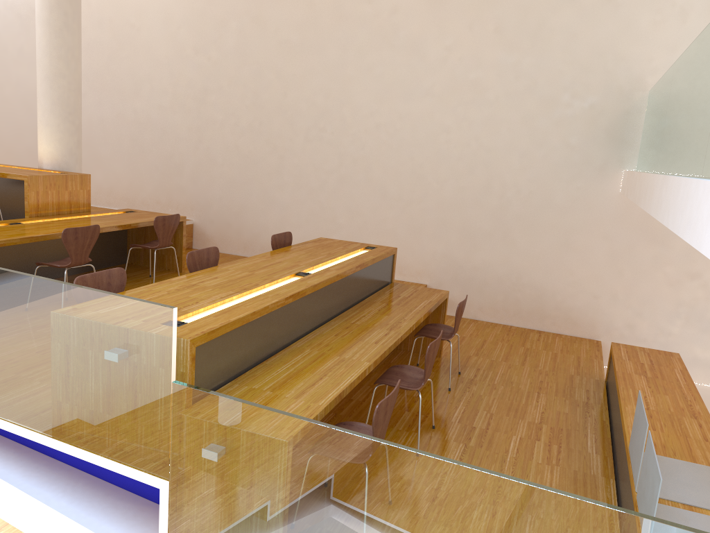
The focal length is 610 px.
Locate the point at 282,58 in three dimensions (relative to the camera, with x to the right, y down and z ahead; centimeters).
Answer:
(-85, -243, 720)

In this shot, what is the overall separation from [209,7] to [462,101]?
3313mm

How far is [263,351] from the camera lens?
335 cm

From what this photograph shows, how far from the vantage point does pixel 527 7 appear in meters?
6.21

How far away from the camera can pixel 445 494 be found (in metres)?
2.11

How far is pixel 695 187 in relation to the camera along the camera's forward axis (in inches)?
86.1

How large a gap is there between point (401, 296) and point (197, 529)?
2.81m

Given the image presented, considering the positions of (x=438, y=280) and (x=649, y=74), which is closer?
(x=649, y=74)

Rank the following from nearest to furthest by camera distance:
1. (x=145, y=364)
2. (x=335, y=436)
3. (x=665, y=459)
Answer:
(x=335, y=436)
(x=145, y=364)
(x=665, y=459)

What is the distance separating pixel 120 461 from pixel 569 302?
503 centimetres

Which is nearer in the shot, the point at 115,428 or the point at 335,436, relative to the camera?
the point at 335,436

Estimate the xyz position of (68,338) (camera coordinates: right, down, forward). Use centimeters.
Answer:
(-130, 33, 279)

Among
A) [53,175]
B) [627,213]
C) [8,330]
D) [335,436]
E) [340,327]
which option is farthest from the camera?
[627,213]

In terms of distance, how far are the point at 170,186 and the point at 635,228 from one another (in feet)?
18.3

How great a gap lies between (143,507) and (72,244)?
244 cm

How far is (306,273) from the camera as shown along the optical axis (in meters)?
4.17

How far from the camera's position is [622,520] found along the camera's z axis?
1876 mm

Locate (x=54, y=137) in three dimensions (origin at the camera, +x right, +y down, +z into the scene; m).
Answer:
(-3.12, -1.34, 6.37)

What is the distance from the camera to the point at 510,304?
6721 millimetres

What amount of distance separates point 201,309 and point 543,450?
91.4 inches

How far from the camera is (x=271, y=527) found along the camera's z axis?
2451mm

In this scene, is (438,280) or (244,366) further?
(438,280)

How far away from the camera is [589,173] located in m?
6.25
